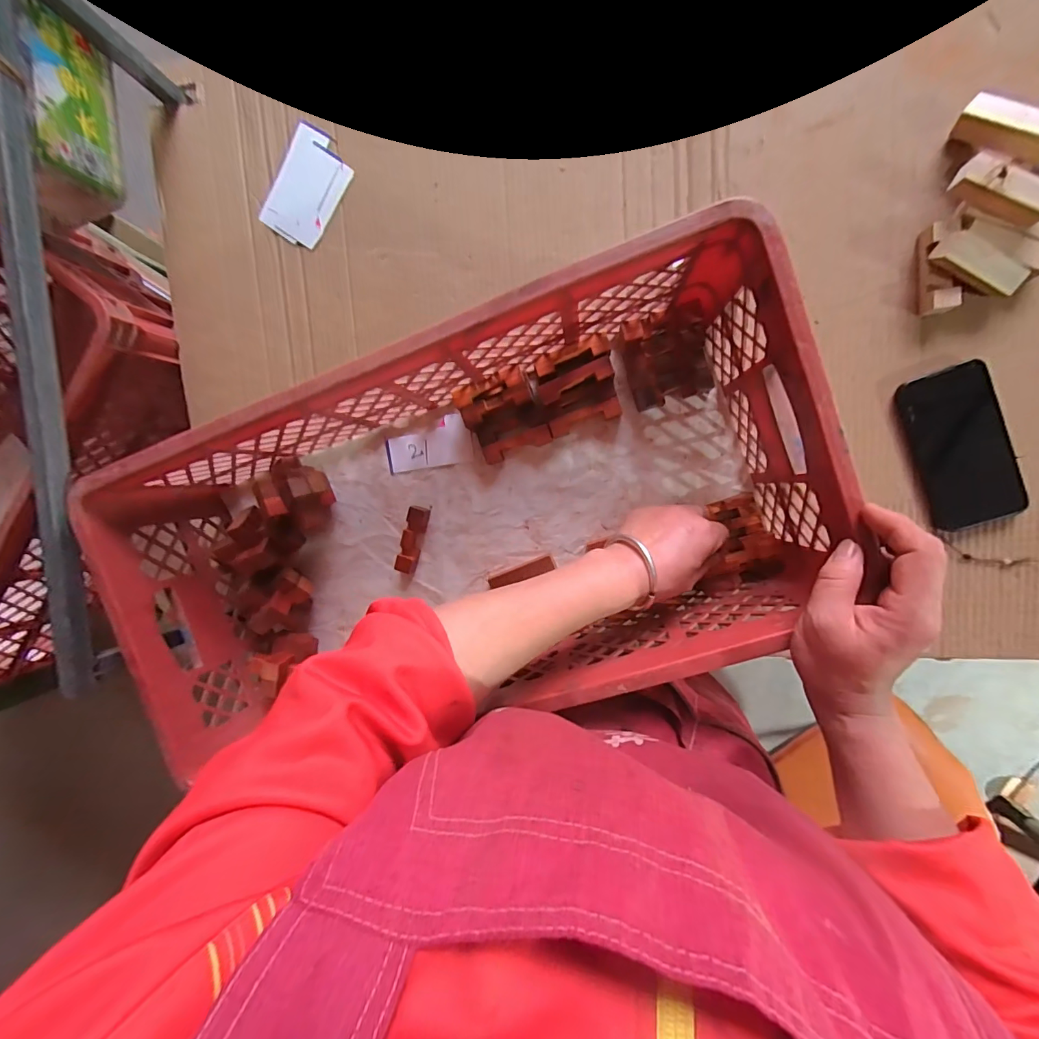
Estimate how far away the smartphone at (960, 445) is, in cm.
44.8
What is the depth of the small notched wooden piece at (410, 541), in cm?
53.2
